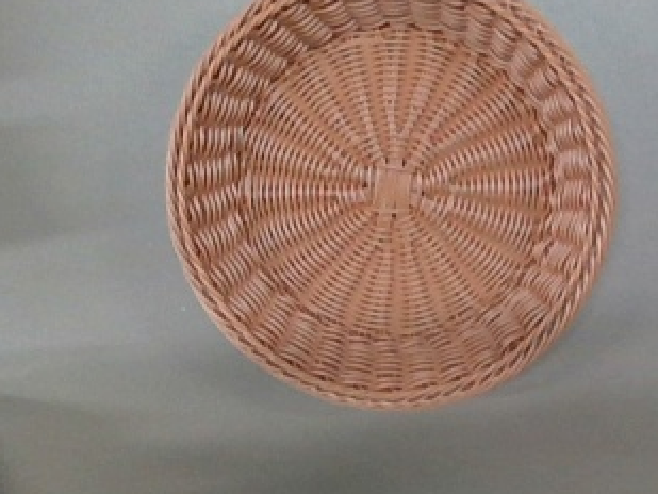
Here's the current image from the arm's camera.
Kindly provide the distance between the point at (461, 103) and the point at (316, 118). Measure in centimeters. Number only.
10
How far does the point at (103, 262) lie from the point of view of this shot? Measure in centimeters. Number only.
63
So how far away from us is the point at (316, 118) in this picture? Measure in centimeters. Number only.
59
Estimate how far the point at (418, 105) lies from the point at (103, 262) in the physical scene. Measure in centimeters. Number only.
26
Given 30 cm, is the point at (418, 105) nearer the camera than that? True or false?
False.
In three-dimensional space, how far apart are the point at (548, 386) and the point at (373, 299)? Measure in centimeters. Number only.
15
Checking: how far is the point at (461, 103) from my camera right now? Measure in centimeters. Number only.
57
